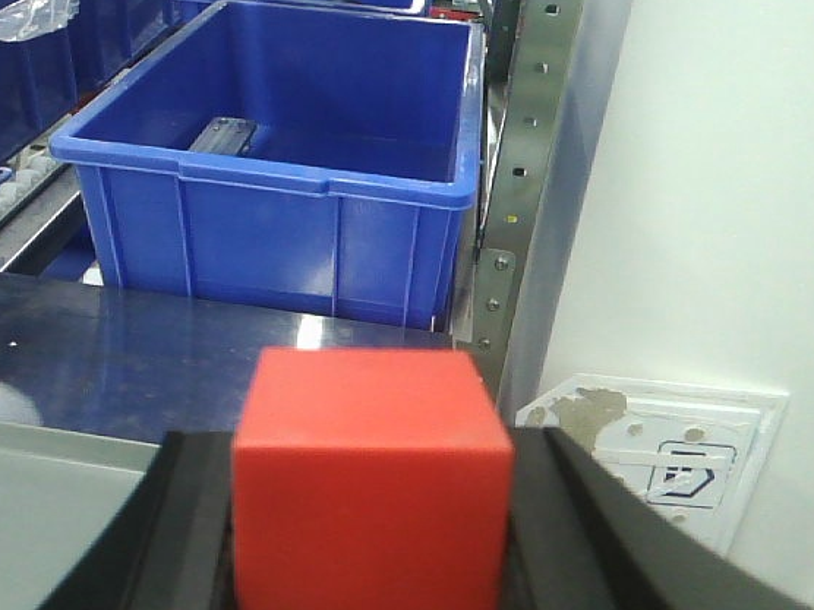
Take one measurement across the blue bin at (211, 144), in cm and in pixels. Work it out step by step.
Real span ≈ 35.3 cm
Opposite edges: (66, 125), (478, 180)
Span in pixels = √((478 − 66)² + (180 − 125)²) = 416 px
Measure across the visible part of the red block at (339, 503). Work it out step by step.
Real span ≈ 3.2 cm
Opposite edges: (234, 503), (507, 503)
Span in pixels = 507 − 234 = 273 px
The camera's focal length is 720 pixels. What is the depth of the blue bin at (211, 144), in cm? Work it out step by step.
Distance from the camera = focal length × real span / span in pixels = 720 × 35.3 / 416 = 61.1 cm
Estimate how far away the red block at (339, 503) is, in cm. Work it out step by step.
Distance from the camera = focal length × real span / span in pixels = 720 × 3.2 / 273 = 8.4 cm
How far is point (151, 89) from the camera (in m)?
0.754
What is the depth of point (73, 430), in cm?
49.7
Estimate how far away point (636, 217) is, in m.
0.792
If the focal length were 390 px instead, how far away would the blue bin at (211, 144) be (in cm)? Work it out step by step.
Distance from the camera = focal length × real span / span in pixels = 390 × 35.3 / 416 = 33.1 cm
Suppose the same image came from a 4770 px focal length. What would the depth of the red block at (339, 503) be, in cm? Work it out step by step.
Distance from the camera = focal length × real span / span in pixels = 4770 × 3.2 / 273 = 55.9 cm
